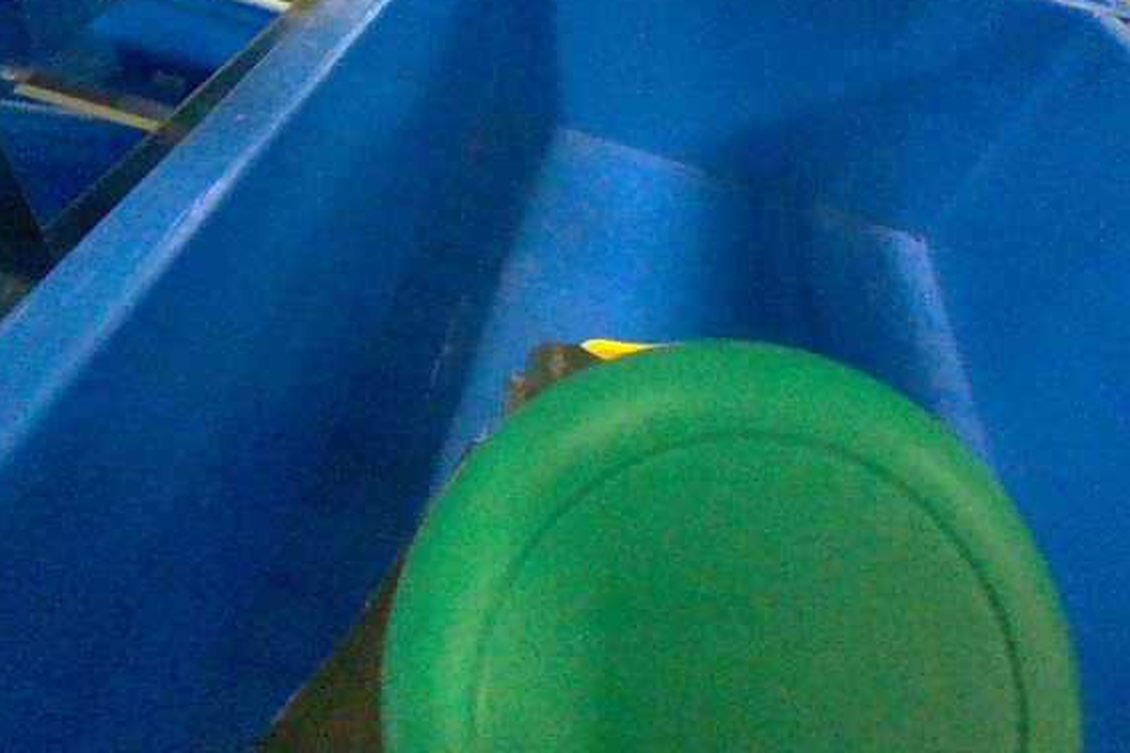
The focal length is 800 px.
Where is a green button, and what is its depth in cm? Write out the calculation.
Location: (737, 562)
Edges: (412, 547), (1035, 547)
Size in the image = 1035 - 412 = 623 px
Physical size ≈ 5.7 cm
Distance from the camera = focal length × physical size / size in the image = 800 × 5.7 / 623 = 7.3 cm
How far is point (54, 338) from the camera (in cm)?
13.4
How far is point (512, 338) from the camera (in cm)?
39.1
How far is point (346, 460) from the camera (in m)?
0.323
